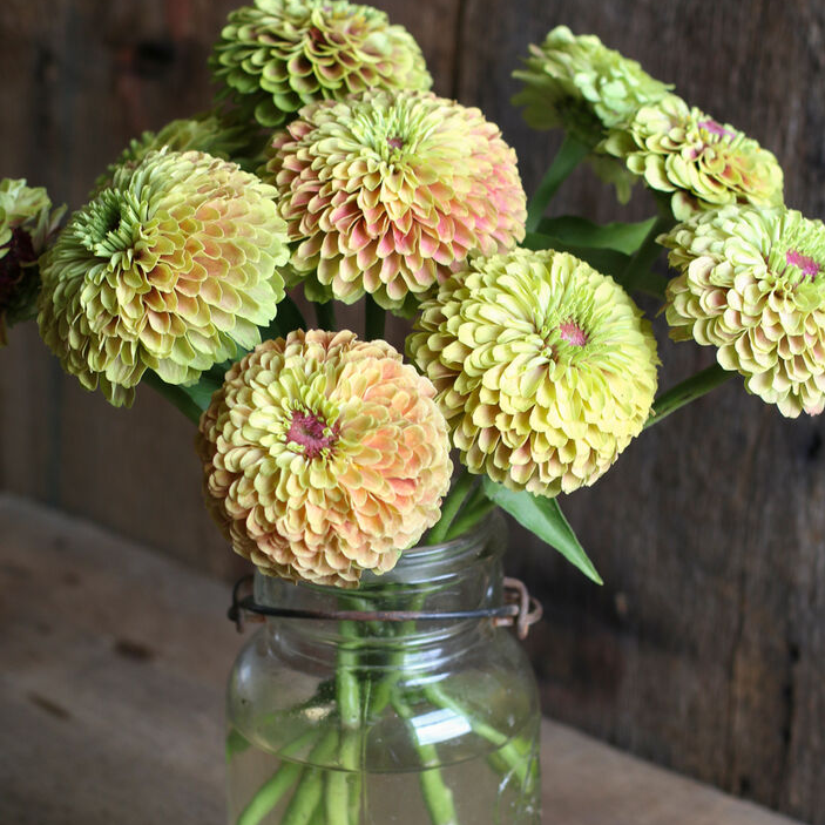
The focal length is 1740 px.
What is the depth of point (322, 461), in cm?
50.0
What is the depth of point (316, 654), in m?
0.615
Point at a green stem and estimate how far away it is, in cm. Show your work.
Location: (481, 729)
Endpoints: (426, 685), (525, 763)
Size in the image = sqrt((525 - 426)^2 + (763 - 685)^2) = 126 px
Physical size ≈ 4.5 cm
Distance = focal length * physical size / size in the image = 1740 * 4.5 / 126 = 62.1 cm
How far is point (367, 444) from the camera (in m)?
0.500
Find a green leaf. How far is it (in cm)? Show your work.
Location: (599, 232)
Endpoints: (540, 229), (649, 236)
Size in the image = sqrt((649 - 540)^2 + (236 - 229)^2) = 109 px
Physical size ≈ 3.9 cm
Distance = focal length * physical size / size in the image = 1740 * 3.9 / 109 = 62.3 cm
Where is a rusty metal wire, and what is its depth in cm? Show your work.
Location: (501, 615)
Endpoints: (229, 608), (539, 613)
Size in the image = sqrt((539 - 229)^2 + (613 - 608)^2) = 310 px
Physical size ≈ 11.3 cm
Distance = focal length * physical size / size in the image = 1740 * 11.3 / 310 = 63.4 cm
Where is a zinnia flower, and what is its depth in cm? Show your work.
Location: (392, 193)
Endpoints: (279, 202), (521, 186)
Size in the image = sqrt((521 - 279)^2 + (202 - 186)^2) = 243 px
Physical size ≈ 7.5 cm
Distance = focal length * physical size / size in the image = 1740 * 7.5 / 243 = 53.7 cm
